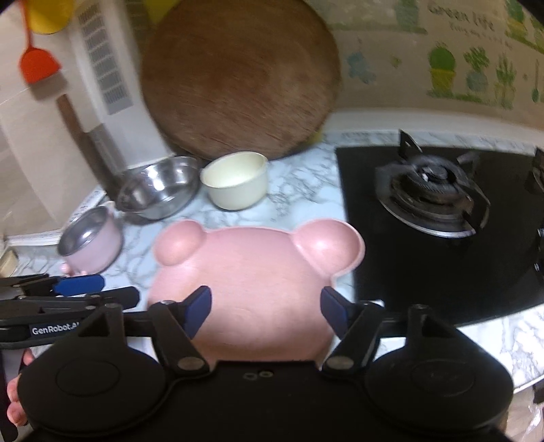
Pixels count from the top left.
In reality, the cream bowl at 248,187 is 10.4 cm wide.
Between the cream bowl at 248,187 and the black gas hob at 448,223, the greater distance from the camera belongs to the cream bowl.
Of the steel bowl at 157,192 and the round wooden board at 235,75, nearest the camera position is the round wooden board.
